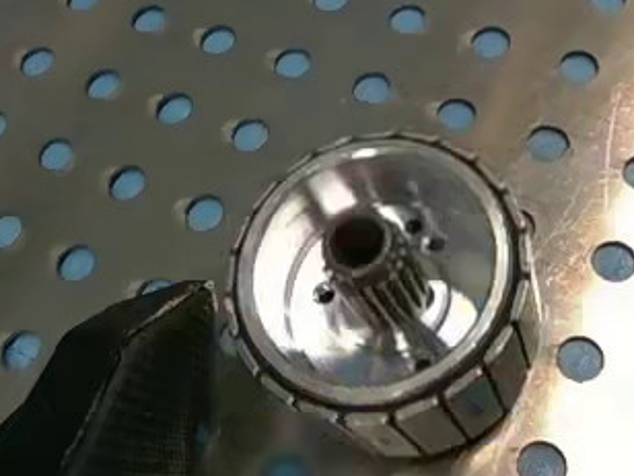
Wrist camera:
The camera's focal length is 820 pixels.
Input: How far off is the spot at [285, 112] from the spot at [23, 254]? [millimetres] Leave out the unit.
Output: 48
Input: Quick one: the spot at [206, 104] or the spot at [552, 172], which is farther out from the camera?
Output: spot at [206, 104]
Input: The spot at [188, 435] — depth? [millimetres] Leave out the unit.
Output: 96
